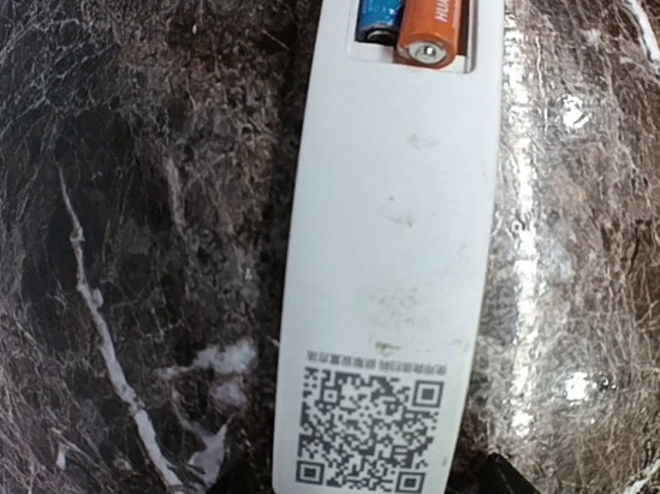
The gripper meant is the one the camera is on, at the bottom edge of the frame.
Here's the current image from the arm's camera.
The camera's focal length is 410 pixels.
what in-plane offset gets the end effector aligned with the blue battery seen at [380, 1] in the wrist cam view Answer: The offset is 0.0 inches right and 4.1 inches up.
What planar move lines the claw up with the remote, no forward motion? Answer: 0.1 inches right and 2.2 inches up should do it.
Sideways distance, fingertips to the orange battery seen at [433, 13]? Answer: It comes to 0.4 inches right.
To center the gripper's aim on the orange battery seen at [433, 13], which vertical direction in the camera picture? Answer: Go up.
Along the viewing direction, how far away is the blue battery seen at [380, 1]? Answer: Depth: 2.6 inches.
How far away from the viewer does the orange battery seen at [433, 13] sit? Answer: It's roughly 2.5 inches from the lens.
